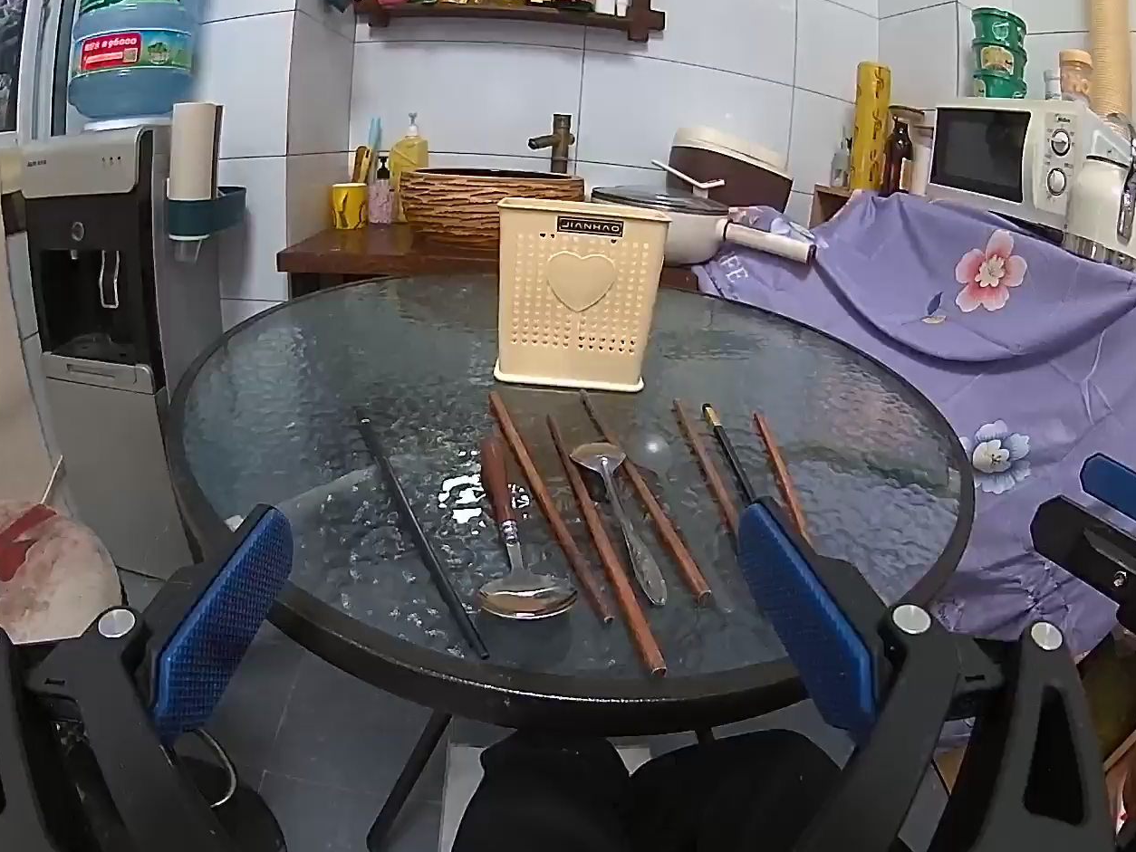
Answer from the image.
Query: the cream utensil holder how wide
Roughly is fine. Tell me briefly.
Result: About 5 inches.
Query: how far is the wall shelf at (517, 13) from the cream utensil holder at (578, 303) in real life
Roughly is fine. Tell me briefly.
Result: ~42 inches
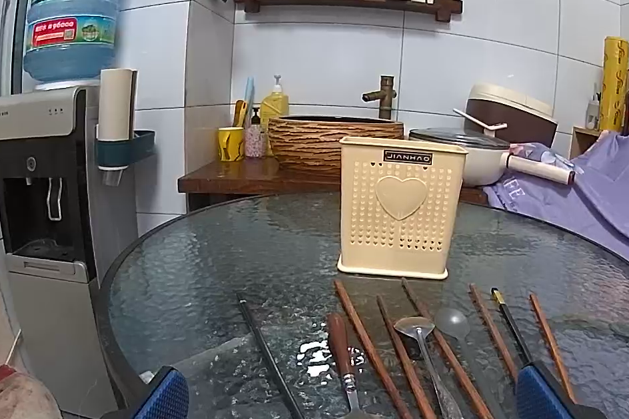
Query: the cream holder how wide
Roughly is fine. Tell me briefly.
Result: About 5 inches.
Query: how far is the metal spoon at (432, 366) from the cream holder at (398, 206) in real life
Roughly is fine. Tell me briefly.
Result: ~8 inches
